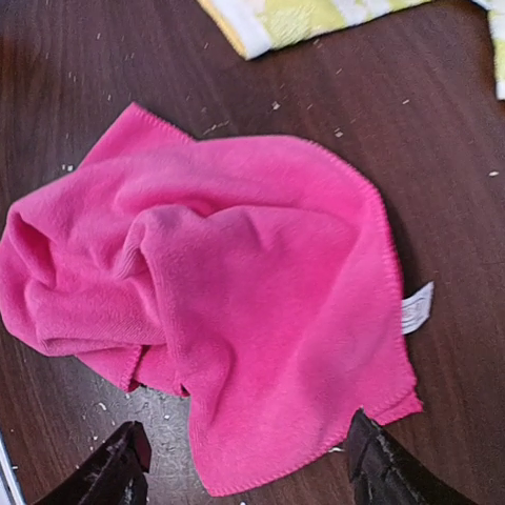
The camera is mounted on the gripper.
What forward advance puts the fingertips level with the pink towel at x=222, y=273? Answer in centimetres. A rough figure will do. 10 cm.
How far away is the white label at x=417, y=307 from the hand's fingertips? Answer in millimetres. 135 mm.
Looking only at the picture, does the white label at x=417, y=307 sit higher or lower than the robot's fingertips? Higher.
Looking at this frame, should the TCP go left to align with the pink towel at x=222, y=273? Yes.
